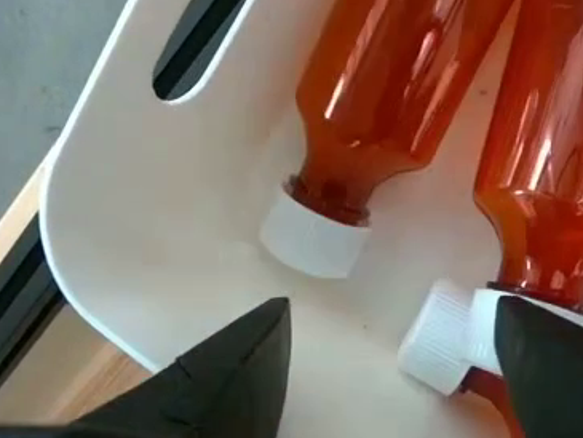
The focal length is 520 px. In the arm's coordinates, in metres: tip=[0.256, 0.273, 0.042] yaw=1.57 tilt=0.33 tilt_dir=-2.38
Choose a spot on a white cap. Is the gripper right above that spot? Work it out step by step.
White cap: at (317, 245)
Spot straight below the gripper: (423, 267)
Error right in the picture ≈ -0.025 m
Error up in the picture ≈ 0.012 m
Picture right, in the arm's axes = (cos(yaw), sin(yaw)) = (cos(1.57), sin(1.57)) = (0.001, 1.000)
Picture up, in the arm's axes = (-sin(yaw), cos(yaw)) = (-1.000, 0.001)
Move = error right × picture right + error up × picture up = -0.025 × (0.001, 1.000) + 0.012 × (-1.000, 0.001) = (-0.012, -0.025) m
Goal = tip + move = (0.256, 0.273) + (-0.012, -0.025) = (0.244, 0.248) m
Length of the move = √((-0.012)² + (-0.025)²) = 0.028 m
Lined up (within 0.02 m)? 0.028 ≥ 0.02, so no
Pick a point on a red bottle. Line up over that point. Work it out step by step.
Red bottle: at (582, 143)
Spot straight below the gripper: (423, 267)
Error right in the picture ≈ 0.037 m
Error up in the picture ≈ 0.037 m
Picture right, in the arm's axes = (cos(yaw), sin(yaw)) = (cos(1.57), sin(1.57)) = (0.001, 1.000)
Picture up, in the arm's axes = (-sin(yaw), cos(yaw)) = (-1.000, 0.001)
Move = error right × picture right + error up × picture up = 0.037 × (0.001, 1.000) + 0.037 × (-1.000, 0.001) = (-0.037, 0.037) m
Goal = tip + move = (0.256, 0.273) + (-0.037, 0.037) = (0.219, 0.310) m
Length of the move = √((-0.037)² + 0.037²) = 0.052 m
Lined up to begin with (within 0.02 m)? 0.052 ≥ 0.02, so no
